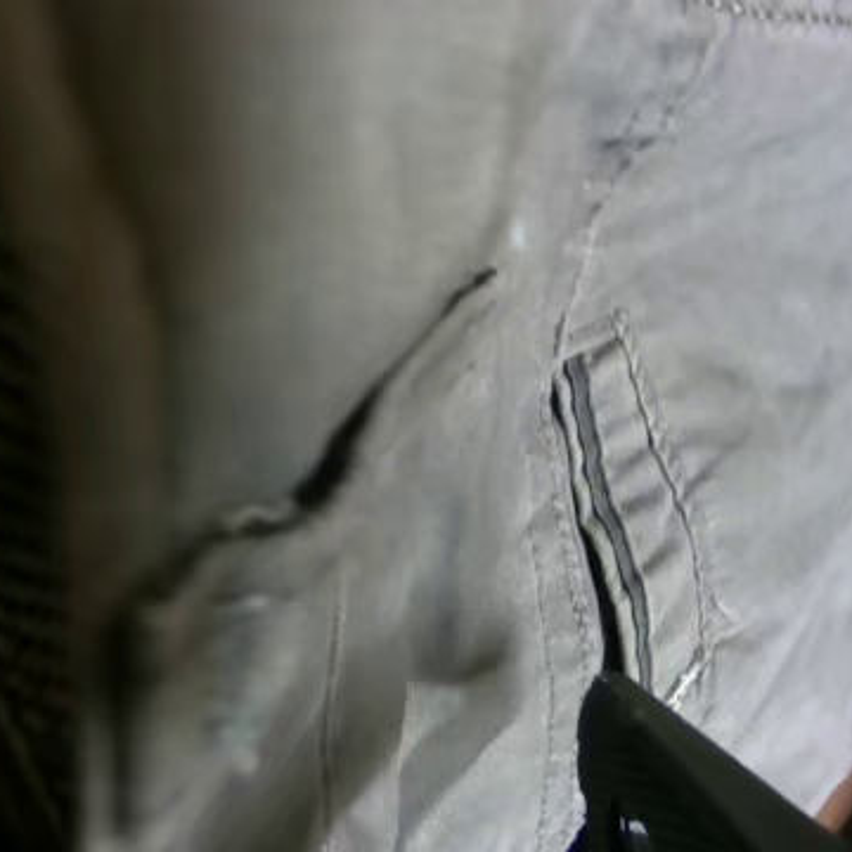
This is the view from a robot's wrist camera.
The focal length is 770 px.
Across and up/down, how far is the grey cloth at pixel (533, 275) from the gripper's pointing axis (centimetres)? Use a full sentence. In the gripper's own frame, pointing the fingers straight at the grey cloth at pixel (533, 275) calls for a shift of 2.5 cm to the right and 3.9 cm up.
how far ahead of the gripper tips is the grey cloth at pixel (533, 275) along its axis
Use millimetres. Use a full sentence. The remaining forward travel before the fingers are even with the grey cloth at pixel (533, 275) is 54 mm.
